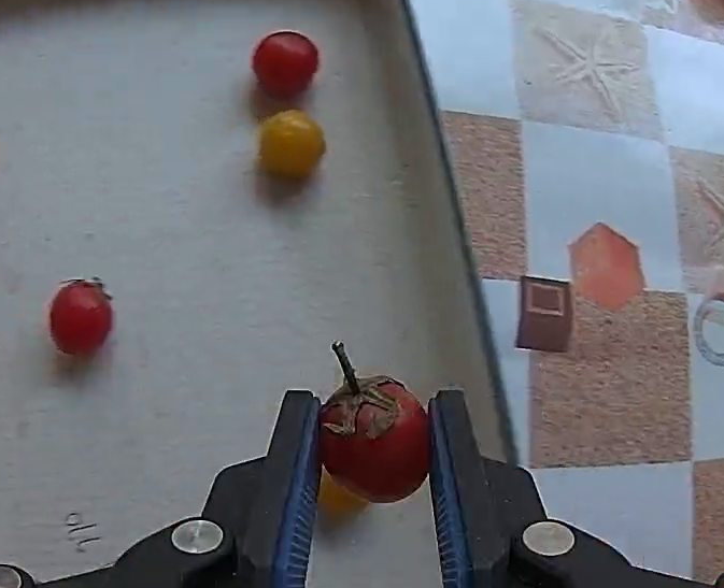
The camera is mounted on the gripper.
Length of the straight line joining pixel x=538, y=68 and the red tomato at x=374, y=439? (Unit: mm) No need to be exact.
191 millimeters
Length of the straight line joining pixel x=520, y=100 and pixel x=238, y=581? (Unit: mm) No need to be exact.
213 millimeters
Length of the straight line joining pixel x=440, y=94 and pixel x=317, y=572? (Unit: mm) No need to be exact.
172 millimeters
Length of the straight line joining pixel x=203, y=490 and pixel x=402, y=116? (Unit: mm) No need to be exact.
137 millimeters
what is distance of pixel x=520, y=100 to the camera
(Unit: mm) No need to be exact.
244 millimeters
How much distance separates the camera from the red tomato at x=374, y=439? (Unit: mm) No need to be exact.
115 millimeters
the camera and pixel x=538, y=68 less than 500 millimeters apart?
Yes
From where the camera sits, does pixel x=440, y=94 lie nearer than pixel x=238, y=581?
No
